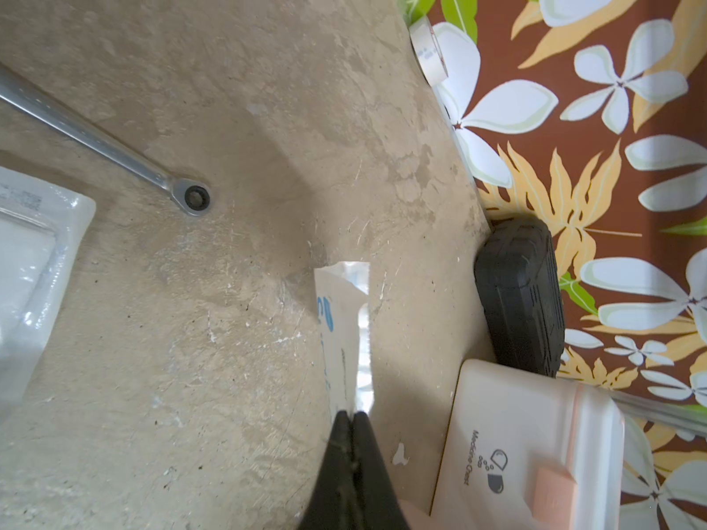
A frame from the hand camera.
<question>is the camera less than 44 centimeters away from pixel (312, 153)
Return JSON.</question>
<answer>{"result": true}</answer>
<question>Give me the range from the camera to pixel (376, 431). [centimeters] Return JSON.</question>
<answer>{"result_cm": 29.4}</answer>
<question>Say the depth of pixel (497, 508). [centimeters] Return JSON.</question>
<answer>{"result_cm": 31.9}</answer>
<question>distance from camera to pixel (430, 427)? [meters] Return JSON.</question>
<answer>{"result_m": 0.362}</answer>
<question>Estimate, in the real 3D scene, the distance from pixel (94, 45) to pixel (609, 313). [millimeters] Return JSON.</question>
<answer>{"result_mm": 733}</answer>
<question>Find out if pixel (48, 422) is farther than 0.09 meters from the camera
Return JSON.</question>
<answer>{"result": true}</answer>
